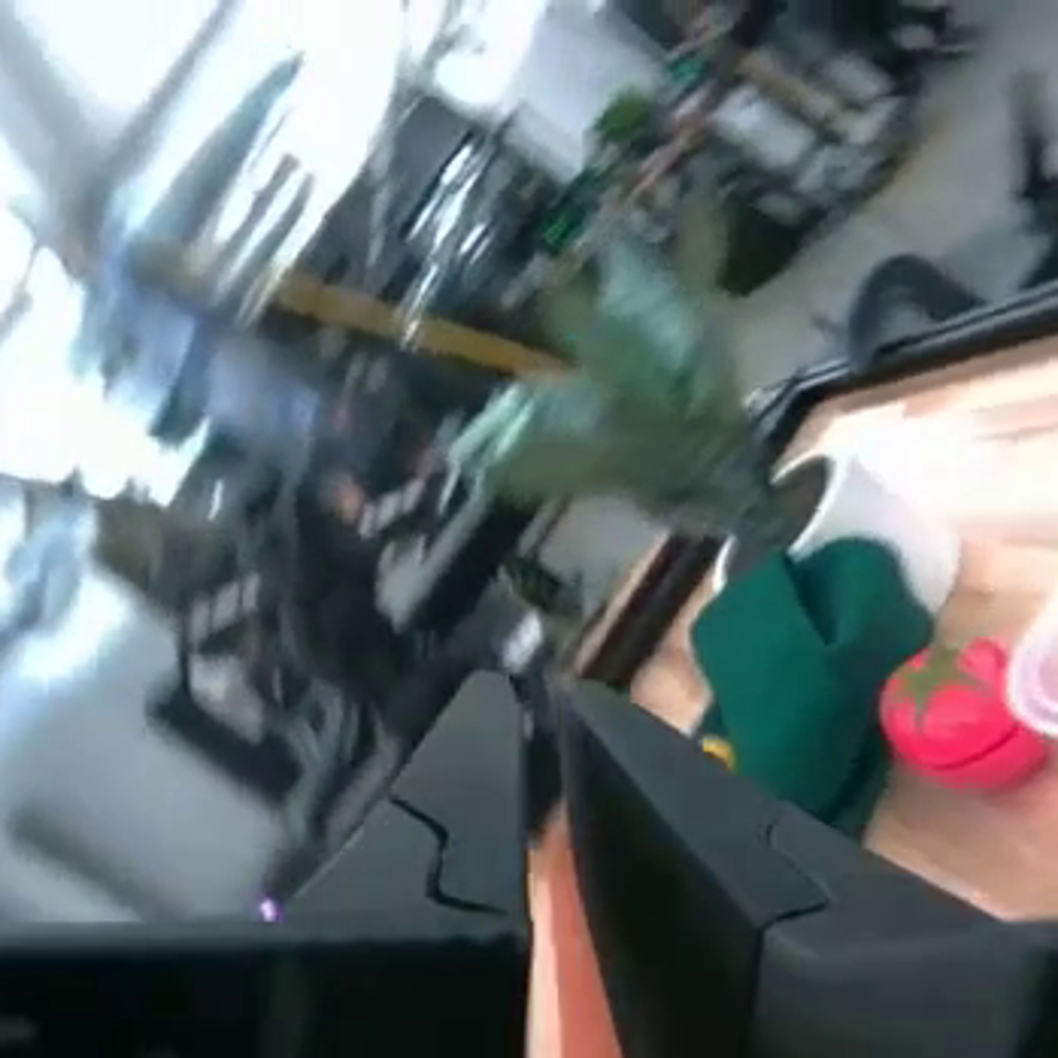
the red toy fruit @ [959, 738] grip opening: 1.6 in
